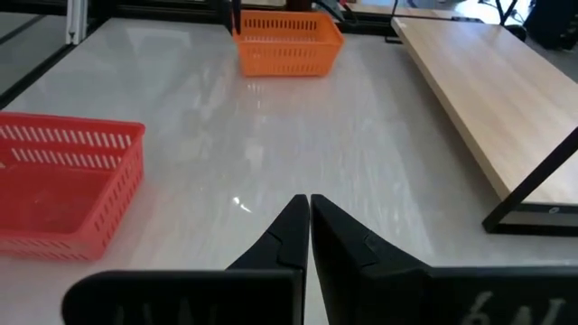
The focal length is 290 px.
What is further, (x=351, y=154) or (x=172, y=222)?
(x=351, y=154)

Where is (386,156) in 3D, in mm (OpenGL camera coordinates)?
(110, 8, -324)

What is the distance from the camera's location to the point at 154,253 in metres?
0.231

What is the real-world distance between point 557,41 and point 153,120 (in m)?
3.591

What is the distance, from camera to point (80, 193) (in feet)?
0.861

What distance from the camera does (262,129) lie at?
1.130ft

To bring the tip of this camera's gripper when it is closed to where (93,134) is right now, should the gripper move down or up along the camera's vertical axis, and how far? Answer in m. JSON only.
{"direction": "up", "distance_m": 0.044}

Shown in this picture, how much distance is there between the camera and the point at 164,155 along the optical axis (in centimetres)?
30.6

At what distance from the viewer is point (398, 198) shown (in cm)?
28.4

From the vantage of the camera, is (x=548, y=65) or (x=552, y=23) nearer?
(x=548, y=65)

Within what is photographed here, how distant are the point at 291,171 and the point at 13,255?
233 millimetres

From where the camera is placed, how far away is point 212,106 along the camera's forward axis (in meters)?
0.371

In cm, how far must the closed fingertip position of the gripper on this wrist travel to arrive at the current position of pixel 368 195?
18.9

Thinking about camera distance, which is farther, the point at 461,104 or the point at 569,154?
the point at 461,104

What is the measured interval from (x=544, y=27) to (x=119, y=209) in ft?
12.260

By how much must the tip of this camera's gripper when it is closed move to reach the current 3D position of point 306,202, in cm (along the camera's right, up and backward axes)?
(-0.4, 0.6, 1.2)

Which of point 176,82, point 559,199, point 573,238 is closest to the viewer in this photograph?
point 559,199

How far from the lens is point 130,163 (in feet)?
0.782

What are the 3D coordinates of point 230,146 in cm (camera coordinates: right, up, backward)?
(-6.1, 1.9, -32.2)

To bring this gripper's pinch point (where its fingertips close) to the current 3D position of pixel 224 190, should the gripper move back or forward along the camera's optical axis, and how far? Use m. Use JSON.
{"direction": "forward", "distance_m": 0.170}

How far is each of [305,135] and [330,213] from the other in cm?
25.9

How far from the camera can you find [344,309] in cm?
6.8

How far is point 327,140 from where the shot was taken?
1.109ft

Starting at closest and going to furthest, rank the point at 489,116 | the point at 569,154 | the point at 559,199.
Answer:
the point at 569,154 < the point at 559,199 < the point at 489,116

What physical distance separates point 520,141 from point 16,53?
66.9 cm

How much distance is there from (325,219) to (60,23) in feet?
2.161

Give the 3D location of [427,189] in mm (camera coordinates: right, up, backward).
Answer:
(142, -26, -295)
